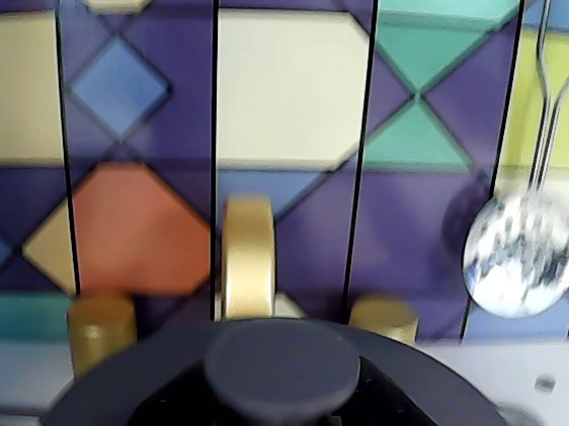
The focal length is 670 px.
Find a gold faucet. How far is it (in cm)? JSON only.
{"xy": [250, 258], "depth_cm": 19.5}
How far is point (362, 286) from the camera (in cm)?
28.8
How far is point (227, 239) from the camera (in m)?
0.197
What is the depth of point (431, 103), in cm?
25.1
